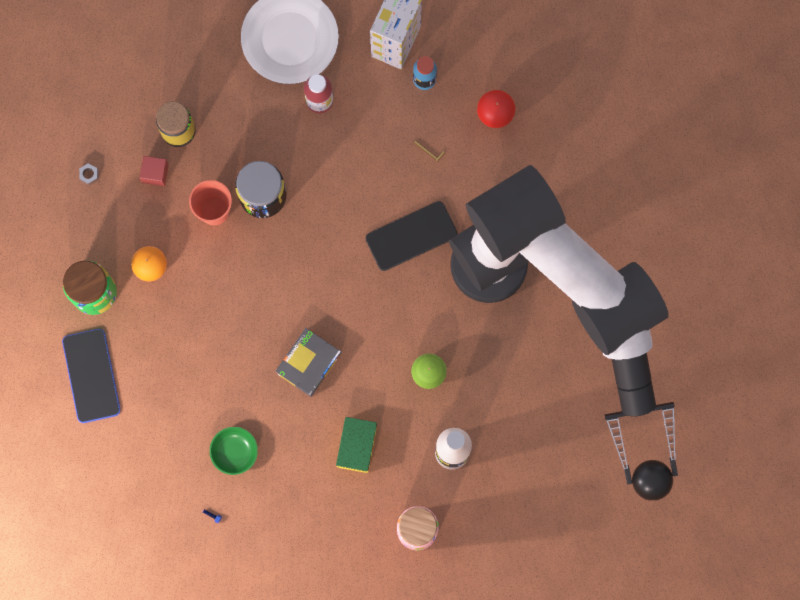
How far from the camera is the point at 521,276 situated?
3.576 metres

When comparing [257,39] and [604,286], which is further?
[257,39]

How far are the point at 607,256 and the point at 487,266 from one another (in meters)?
0.317

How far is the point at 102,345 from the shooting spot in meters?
3.582

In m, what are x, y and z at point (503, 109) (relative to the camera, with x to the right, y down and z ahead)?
(0.185, -0.341, 3.599)

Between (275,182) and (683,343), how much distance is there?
780 millimetres

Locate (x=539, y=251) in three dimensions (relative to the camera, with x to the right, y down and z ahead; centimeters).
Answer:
(21.1, -7.3, 304.5)

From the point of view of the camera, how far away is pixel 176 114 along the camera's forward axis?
355.3 cm

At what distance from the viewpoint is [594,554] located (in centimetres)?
353.0

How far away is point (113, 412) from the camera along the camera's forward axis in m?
3.563

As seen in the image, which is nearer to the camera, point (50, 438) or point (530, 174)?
point (530, 174)

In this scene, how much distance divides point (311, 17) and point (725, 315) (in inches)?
36.45

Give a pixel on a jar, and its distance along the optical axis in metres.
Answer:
(417,528), 3.412 metres

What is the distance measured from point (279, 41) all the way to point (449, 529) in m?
0.939

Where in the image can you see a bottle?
[453,448]

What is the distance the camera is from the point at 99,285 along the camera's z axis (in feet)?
11.452

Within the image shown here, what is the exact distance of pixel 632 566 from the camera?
3527 millimetres

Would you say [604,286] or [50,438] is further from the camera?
[50,438]

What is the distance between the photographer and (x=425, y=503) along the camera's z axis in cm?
354.5
